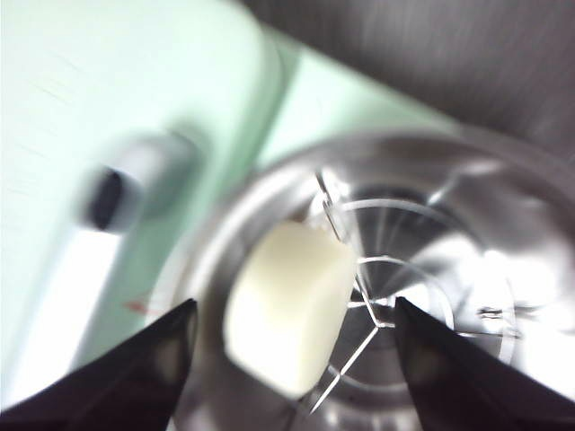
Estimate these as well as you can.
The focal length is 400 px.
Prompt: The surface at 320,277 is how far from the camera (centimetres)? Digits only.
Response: 14.2

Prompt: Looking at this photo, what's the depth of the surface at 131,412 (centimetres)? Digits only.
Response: 8.4

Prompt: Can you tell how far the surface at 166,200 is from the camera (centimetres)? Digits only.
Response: 17.3

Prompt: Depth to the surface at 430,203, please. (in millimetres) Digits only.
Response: 192

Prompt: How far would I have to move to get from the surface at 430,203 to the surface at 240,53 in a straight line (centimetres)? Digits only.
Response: 11.1

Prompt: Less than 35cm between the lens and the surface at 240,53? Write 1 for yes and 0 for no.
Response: 1

